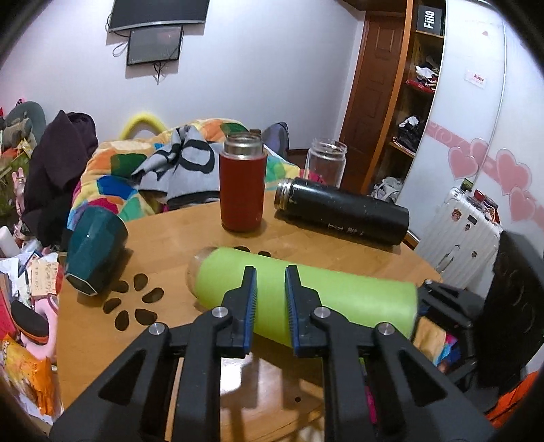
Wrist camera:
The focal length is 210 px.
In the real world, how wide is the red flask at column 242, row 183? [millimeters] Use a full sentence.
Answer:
The real-world width of the red flask at column 242, row 183 is close to 59 millimetres.
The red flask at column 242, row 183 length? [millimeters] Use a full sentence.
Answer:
Lengthwise, the red flask at column 242, row 183 comes in at around 137 millimetres.
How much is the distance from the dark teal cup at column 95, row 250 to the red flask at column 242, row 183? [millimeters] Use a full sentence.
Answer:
The dark teal cup at column 95, row 250 and the red flask at column 242, row 183 sit about 189 millimetres from each other.
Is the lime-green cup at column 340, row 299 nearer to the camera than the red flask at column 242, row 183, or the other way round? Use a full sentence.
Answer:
Between the lime-green cup at column 340, row 299 and the red flask at column 242, row 183, the nearer to the camera turns out to be the lime-green cup.
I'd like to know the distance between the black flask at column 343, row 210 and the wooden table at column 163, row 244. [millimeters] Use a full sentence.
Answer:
The black flask at column 343, row 210 and the wooden table at column 163, row 244 are 254 millimetres apart.
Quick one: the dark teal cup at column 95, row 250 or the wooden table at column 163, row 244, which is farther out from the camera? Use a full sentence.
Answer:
Ranking the wooden table at column 163, row 244 and the dark teal cup at column 95, row 250 by depth, the farther comes out as the wooden table.
